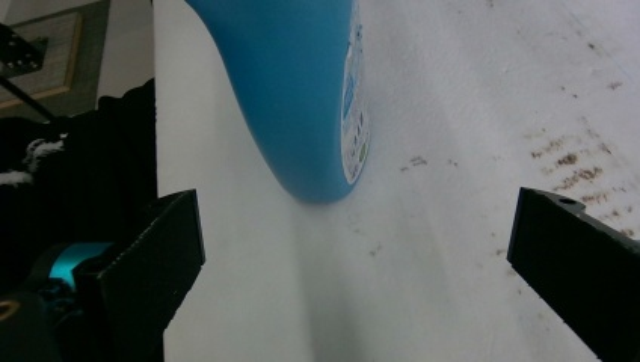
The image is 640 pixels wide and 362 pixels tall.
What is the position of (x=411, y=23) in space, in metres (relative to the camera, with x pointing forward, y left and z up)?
(0.237, -0.067, 0.114)

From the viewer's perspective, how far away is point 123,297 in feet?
0.207

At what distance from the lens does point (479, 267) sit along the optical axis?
0.540 feet

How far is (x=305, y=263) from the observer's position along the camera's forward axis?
0.180m

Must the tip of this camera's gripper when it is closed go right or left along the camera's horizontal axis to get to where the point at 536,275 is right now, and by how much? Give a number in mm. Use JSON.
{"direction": "right", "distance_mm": 50}

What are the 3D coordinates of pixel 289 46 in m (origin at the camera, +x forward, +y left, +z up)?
(0.108, 0.010, 0.045)

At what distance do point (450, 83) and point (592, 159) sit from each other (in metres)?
0.089

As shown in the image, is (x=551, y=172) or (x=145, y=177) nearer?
(x=551, y=172)

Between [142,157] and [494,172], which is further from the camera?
[142,157]

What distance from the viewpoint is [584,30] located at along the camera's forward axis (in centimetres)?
21.1

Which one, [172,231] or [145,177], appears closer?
[172,231]

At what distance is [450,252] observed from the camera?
170 mm

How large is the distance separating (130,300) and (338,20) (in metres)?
0.103

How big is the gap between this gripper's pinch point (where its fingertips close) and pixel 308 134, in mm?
38

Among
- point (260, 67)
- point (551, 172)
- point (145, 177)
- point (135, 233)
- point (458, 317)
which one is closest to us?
point (135, 233)

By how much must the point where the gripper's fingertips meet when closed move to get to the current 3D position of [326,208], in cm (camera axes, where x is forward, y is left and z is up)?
(7.8, 0.5, -1.0)

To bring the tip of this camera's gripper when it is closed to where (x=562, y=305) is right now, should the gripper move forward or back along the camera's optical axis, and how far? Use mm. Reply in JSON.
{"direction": "back", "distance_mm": 33}

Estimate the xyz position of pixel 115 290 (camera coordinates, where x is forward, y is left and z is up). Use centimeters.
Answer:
(6.1, 3.8, -2.1)

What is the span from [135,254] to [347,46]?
99mm

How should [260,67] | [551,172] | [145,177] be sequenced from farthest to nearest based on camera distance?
[145,177], [551,172], [260,67]

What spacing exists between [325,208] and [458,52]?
5.52 inches

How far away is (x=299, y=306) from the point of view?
0.562 ft

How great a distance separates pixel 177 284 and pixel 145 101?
0.324 m

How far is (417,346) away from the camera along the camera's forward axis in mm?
155

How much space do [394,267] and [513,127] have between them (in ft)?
0.359

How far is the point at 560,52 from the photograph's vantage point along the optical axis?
8.17 inches

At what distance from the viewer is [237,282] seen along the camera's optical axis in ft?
0.597
